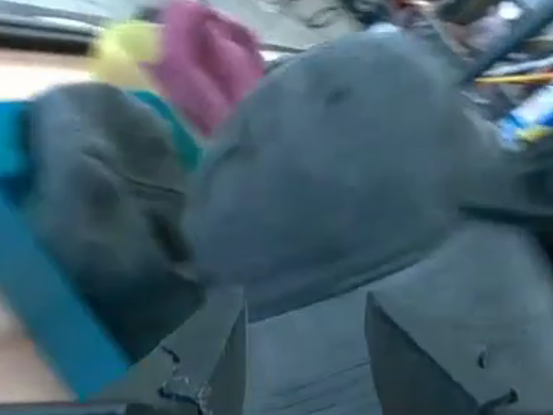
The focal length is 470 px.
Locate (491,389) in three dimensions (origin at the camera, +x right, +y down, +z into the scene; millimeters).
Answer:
(29, 25, 62)

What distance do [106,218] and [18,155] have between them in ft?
0.247

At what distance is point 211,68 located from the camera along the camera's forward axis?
41.7cm

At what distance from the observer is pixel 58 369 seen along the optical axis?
27.5cm

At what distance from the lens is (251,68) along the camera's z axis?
0.456 m

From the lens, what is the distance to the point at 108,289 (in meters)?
0.268

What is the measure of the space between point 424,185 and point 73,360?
22.4 centimetres

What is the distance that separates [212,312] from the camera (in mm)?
90

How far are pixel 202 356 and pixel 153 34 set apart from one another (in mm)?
385

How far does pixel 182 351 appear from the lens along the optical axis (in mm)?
72

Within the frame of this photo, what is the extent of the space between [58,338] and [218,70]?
0.854 ft

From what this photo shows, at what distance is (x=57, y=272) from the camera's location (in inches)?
9.88

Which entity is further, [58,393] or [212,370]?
[58,393]

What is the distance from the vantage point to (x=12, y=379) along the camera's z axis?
26.1 cm

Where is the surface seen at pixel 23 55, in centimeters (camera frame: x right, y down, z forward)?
(-23.0, -13.8, 42.7)

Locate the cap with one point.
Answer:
(338, 180)

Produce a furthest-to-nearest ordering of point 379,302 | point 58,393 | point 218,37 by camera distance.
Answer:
point 218,37 → point 58,393 → point 379,302

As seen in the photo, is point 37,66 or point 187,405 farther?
point 37,66
